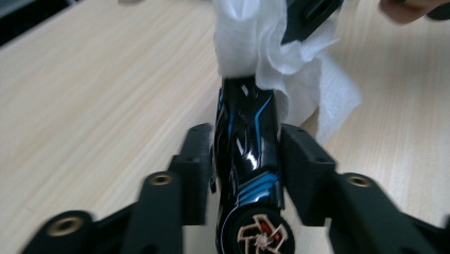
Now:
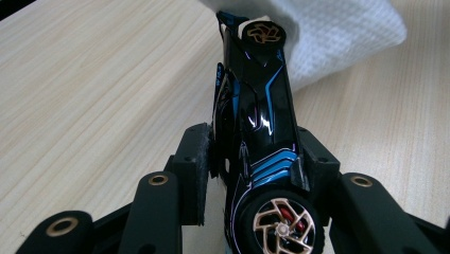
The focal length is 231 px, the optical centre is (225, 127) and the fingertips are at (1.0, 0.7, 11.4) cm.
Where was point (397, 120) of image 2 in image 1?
[382, 129]
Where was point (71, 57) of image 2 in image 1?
[91, 68]
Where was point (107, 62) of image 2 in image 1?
[124, 73]
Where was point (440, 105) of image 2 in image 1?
[421, 116]
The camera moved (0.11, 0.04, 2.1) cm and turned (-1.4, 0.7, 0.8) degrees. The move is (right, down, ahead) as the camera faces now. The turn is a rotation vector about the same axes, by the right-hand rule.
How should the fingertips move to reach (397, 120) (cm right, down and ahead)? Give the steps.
Match in image 1: (382, 129)
Lens distortion: small
Without the rotation = (382, 129) rotated by (1.4, -0.7, -0.8) degrees = (378, 121)
Disparity in x = 378 - 397 = -19 px
Pixels from centre = 378 - 225 = 153 px
Depth = (focal length · move right - pixels from centre · move ahead) / disparity = (231 · 0.11 - 153 · 2.1) / (-19) = (25.41 - 321.3) / (-19) = -295.89 / (-19) = 15.6 cm
Right of the camera ≈ 11.8 cm
Down from the camera ≈ -0.5 cm
Offset = (right, down, depth) - fingertips = (11.8, -0.5, 15.6) - (1.0, 0.7, 11.4) = (10.8, -1.2, 4.2) cm
Would closing now pinch that exact spot? no
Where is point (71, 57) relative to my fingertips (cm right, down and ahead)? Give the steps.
Match in image 1: (91, 68)
Lens distortion: small
Without the rotation = (91, 68) rotated by (1.4, -0.7, -0.8) degrees = (85, 63)
Disparity in x = 85 - 71 = 14 px
Pixels from centre = 85 - 225 = -140 px
Depth = (focal length · move right - pixels from centre · move ahead) / disparity = (231 · 0.11 - (-140) · 2.1) / 14 = (25.41 - (-294)) / 14 = 319.41 / 14 = 22.8 cm
Right of the camera = (x - centre x) · depth / focal length = (71 - 225) · 22.8 / 231 = -15.2 cm
Down from the camera = (y - centre y) · depth / focal length = (57 - 127) · 22.8 / 231 = -6.9 cm
Offset = (right, down, depth) - fingertips = (-15.2, -6.9, 22.8) - (1.0, 0.7, 11.4) = (-16.2, -7.6, 11.4) cm
Would closing now pinch that exact spot? no
